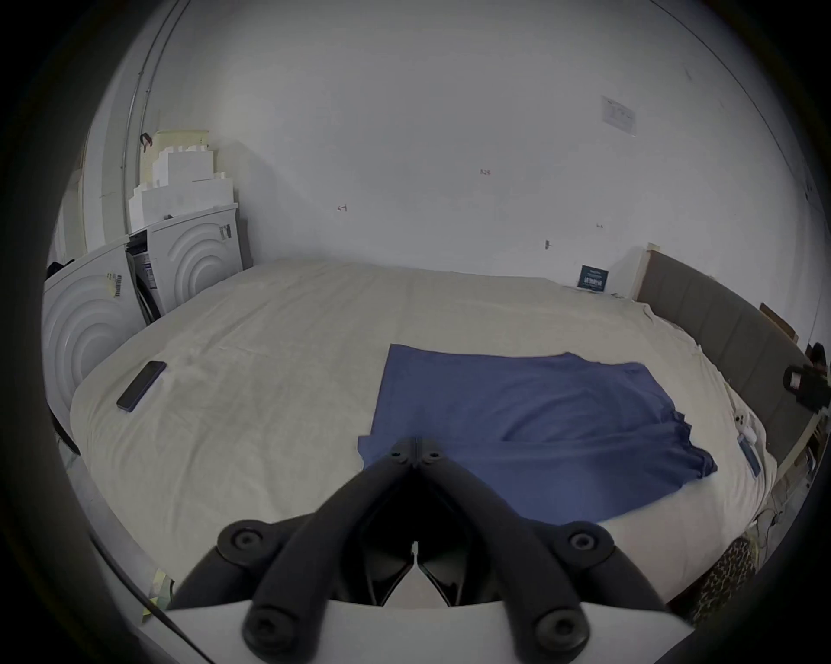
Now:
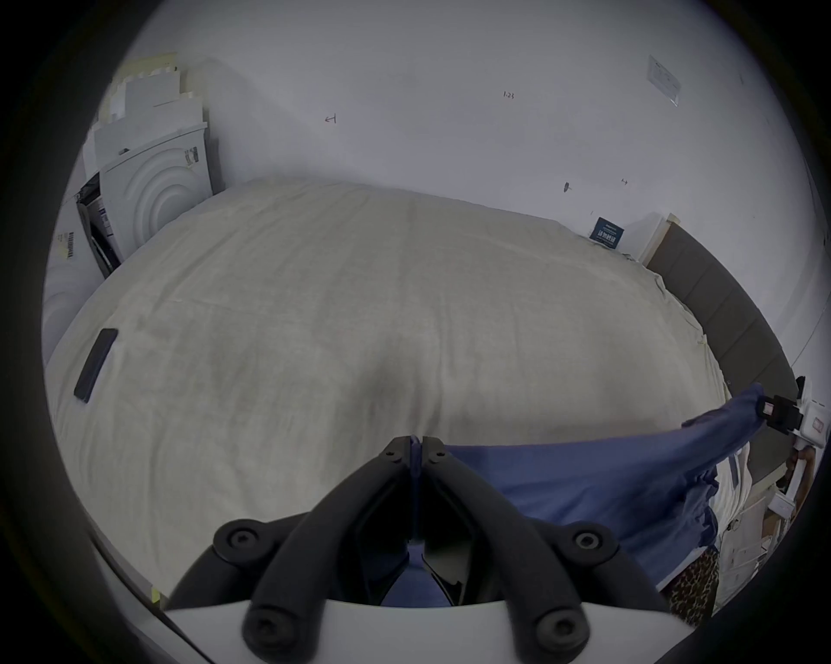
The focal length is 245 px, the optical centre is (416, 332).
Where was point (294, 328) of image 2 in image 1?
[317, 370]
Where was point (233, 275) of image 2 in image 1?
[269, 333]
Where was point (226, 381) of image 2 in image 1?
[263, 402]
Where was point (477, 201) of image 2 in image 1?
[470, 271]
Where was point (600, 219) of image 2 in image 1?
[584, 267]
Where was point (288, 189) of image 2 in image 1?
[309, 268]
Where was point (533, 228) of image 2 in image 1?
[518, 287]
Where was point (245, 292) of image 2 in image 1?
[279, 345]
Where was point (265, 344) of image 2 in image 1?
[295, 380]
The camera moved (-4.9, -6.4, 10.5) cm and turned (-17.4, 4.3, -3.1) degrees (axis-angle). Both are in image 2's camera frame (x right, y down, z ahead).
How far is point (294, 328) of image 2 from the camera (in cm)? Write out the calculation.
Match in image 1: (317, 370)
Lens distortion: too large to triangulate
Depth ≈ 31.1 cm
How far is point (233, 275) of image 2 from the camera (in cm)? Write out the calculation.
Match in image 1: (269, 333)
Lens distortion: too large to triangulate
Depth ≈ 36.0 cm
